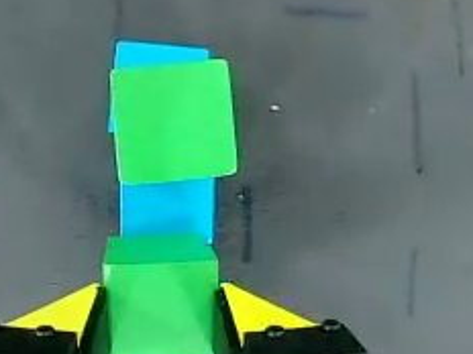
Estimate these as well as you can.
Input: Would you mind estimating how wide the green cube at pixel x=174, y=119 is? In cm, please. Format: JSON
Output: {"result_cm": 2.9}
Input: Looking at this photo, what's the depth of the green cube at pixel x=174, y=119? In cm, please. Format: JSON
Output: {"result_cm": 10.6}
